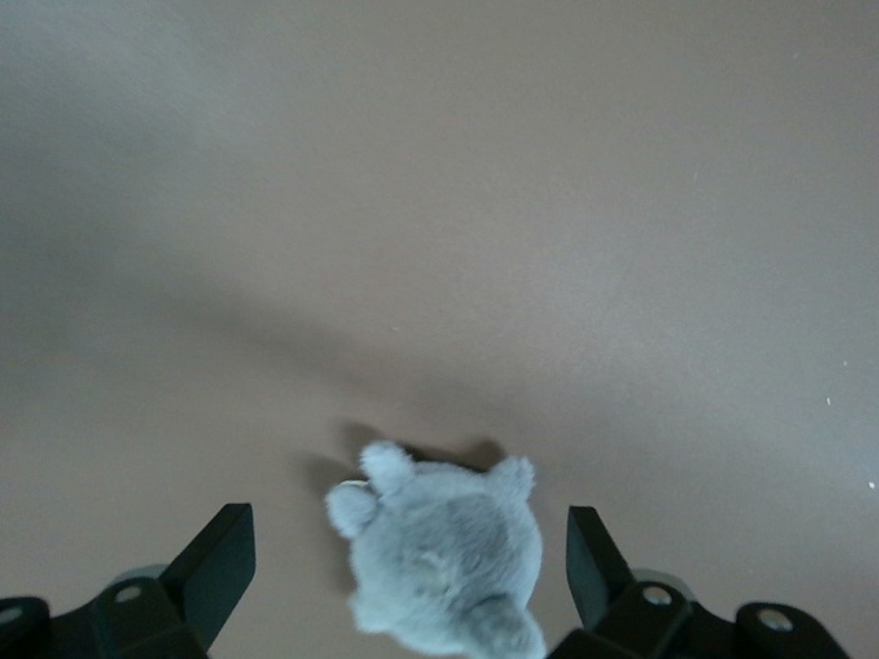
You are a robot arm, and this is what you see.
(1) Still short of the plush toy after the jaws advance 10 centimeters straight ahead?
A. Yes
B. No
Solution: B. No
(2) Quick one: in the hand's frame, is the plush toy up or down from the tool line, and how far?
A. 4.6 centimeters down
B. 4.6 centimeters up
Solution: A. 4.6 centimeters down
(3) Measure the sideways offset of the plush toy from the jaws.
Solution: 0.9 centimeters right
